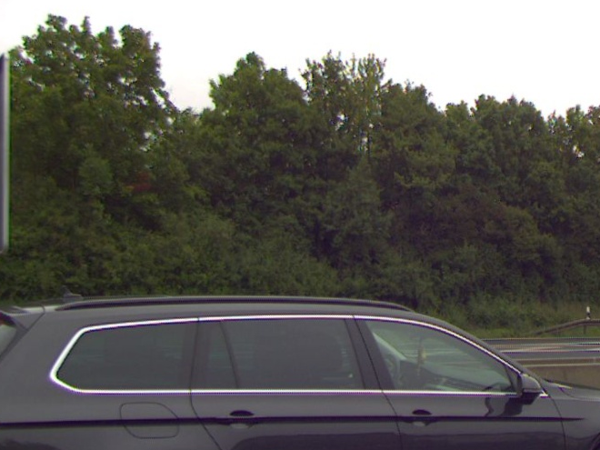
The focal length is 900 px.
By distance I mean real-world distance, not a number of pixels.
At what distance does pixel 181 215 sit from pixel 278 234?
4.54m

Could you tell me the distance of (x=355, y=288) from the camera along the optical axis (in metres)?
40.3

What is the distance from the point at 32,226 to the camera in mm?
34429

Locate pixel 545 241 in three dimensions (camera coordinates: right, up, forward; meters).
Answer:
(12.93, -0.81, 45.81)

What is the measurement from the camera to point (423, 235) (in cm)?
4492

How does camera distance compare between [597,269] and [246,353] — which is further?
[597,269]

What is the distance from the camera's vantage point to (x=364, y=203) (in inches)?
1564

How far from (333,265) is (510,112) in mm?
16844

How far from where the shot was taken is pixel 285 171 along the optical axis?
40.8m

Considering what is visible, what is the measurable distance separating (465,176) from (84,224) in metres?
19.9

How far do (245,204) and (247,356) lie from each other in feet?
127

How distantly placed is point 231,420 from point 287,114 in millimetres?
38050

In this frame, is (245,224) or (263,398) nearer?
(263,398)

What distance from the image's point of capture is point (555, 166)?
156 ft

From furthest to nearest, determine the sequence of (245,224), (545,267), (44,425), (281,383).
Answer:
(545,267)
(245,224)
(281,383)
(44,425)

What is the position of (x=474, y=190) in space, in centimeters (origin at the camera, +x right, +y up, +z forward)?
(906, 170, 4574)

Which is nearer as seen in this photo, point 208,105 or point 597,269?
point 208,105

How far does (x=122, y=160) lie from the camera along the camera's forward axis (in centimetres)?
3898

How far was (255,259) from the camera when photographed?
37578 mm

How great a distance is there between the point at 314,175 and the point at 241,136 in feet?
11.9

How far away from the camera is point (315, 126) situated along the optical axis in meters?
41.8

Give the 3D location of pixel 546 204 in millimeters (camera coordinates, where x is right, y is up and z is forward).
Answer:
(13303, 1092, 47126)

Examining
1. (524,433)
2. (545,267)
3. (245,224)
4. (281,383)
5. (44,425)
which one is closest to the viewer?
(44,425)
